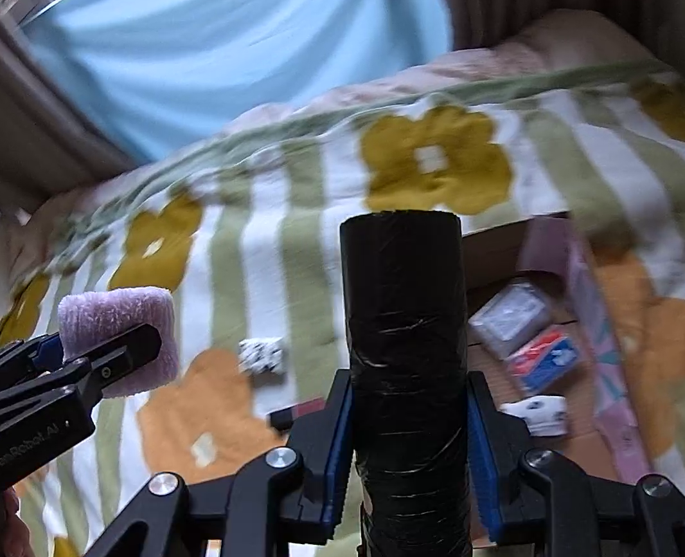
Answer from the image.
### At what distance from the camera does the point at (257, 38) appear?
91.6 cm

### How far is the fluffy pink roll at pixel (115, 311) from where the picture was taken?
17.0 cm

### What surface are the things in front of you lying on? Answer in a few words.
A bed with a patterned cover

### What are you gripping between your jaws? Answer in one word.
Roll

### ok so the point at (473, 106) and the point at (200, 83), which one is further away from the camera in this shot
the point at (200, 83)

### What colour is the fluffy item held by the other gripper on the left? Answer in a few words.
Pale pink or lilac

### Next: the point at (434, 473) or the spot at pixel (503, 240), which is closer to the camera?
the point at (434, 473)

